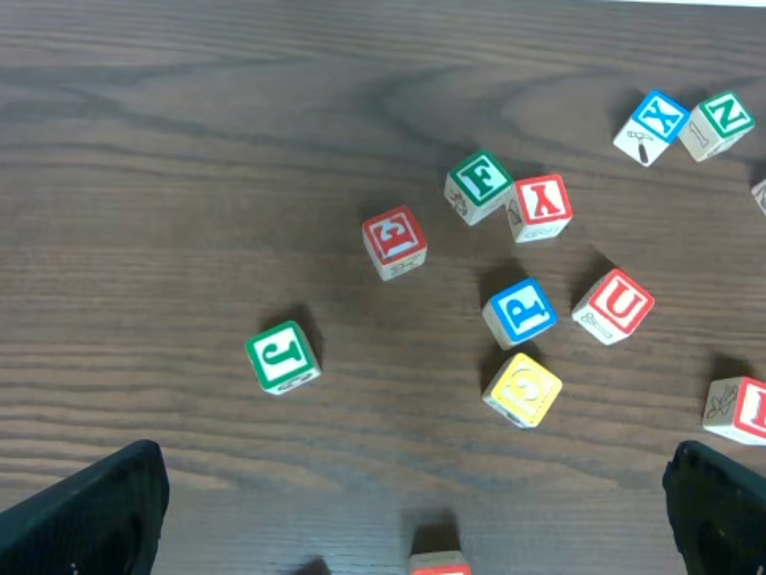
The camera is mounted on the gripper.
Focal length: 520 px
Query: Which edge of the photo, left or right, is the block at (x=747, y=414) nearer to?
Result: right
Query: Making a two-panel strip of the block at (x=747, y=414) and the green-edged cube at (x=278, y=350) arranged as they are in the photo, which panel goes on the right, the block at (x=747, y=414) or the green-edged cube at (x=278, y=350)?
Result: the block
